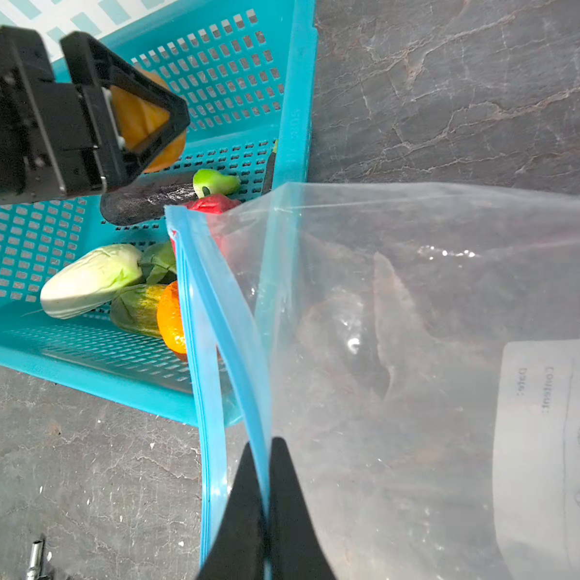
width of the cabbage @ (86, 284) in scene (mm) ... 47
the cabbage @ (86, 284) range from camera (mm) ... 315
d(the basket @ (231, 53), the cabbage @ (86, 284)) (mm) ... 234
